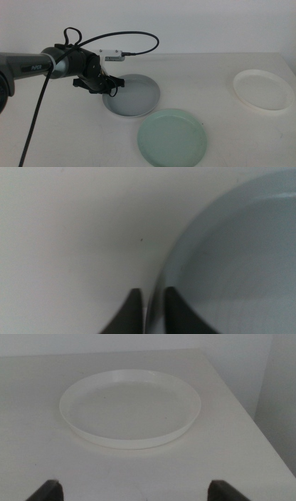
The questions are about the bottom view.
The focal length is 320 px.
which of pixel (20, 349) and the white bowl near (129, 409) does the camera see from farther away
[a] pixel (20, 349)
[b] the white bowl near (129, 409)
[a] pixel (20, 349)
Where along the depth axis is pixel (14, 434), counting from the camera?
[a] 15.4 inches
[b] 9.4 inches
[a] 15.4 inches
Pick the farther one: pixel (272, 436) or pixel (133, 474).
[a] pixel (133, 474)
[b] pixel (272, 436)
[b] pixel (272, 436)
